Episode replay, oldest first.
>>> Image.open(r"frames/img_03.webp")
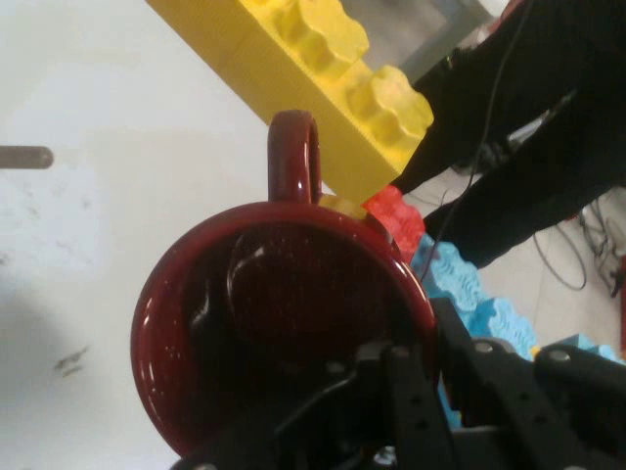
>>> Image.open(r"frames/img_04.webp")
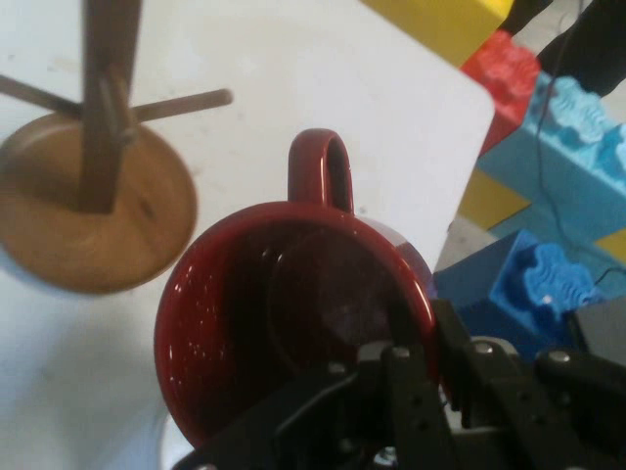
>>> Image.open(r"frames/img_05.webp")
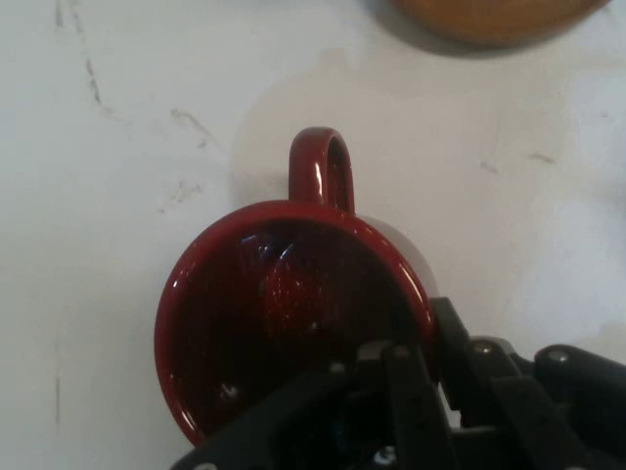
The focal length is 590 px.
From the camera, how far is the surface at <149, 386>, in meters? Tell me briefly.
Maybe 0.315 m.
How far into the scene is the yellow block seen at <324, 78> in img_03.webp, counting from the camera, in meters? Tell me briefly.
It's roughly 0.862 m from the lens.
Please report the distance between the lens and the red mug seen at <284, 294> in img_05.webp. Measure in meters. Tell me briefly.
0.225 m, roughly.
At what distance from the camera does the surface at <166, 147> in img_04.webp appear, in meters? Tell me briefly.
0.488 m from the camera.
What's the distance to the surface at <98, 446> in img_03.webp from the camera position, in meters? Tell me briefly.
Approximately 0.367 m.
